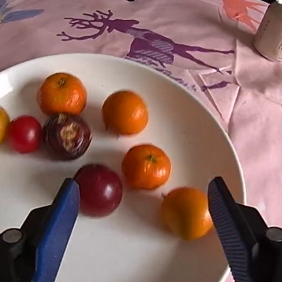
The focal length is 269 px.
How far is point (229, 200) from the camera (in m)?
0.096
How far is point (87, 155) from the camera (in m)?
0.222
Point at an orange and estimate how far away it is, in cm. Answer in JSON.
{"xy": [125, 112], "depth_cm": 21.9}
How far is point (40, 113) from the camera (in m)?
0.237
